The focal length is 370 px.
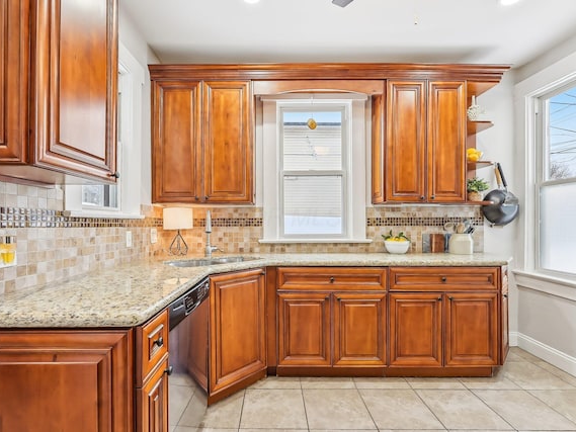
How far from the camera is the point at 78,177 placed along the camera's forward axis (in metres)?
1.47

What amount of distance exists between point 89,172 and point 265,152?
6.86 ft

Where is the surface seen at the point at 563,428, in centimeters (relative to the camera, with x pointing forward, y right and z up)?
(213, 155, -120)

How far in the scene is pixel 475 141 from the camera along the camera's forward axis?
11.4 feet

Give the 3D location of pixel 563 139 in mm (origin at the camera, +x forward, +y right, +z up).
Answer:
(3096, 2257, 631)

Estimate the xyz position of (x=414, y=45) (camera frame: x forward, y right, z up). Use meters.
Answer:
(3.02, 1.02, 1.39)

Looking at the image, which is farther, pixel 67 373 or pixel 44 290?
pixel 44 290

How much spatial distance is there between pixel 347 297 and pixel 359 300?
9 cm

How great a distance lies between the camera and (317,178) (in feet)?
11.2

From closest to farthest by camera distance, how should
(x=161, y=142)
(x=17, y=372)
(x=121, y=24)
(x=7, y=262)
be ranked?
(x=17, y=372), (x=7, y=262), (x=121, y=24), (x=161, y=142)

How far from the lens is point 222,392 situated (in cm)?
236

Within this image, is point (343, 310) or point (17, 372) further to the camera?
point (343, 310)

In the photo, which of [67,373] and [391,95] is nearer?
[67,373]

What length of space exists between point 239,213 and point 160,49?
5.03 feet

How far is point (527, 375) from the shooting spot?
9.28ft

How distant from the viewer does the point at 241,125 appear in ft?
9.76

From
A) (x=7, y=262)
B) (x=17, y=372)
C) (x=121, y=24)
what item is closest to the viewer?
(x=17, y=372)

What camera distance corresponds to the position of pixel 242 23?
266 centimetres

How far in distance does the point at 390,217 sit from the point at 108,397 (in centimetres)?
280

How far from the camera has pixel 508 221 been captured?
3414mm

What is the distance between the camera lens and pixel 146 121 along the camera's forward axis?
2.89 meters

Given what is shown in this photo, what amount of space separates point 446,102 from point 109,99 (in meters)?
2.59

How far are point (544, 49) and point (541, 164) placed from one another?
953 millimetres
